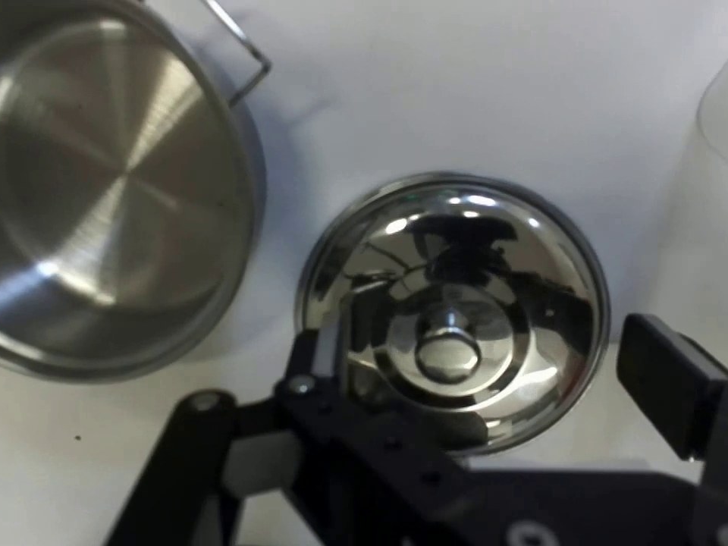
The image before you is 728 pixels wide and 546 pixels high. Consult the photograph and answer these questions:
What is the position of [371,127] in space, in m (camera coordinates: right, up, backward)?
(0.002, 0.041, -0.156)

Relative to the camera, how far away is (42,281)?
0.589 ft

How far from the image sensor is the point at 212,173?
6.48 inches

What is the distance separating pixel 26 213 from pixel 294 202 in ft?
0.28

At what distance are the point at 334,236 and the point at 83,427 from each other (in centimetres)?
12.1

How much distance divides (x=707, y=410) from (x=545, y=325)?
0.163 ft

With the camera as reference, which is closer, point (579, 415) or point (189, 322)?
point (189, 322)

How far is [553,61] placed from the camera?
5.69 inches

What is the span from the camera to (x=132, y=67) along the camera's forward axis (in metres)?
0.16

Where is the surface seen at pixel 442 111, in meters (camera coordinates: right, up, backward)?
(0.022, 0.044, -0.152)

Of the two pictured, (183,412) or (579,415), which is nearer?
(183,412)

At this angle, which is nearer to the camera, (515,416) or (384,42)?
(384,42)

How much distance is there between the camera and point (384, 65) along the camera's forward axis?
0.15m

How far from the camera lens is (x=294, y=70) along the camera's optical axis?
154 millimetres

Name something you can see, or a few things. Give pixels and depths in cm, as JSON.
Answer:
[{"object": "small round shiny steel lid", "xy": [458, 334], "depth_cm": 16.8}, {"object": "small steel pot", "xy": [121, 162], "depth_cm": 16.8}]

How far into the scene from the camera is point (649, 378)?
0.474ft

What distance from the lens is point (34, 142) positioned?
16.8 centimetres

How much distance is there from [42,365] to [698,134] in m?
0.19
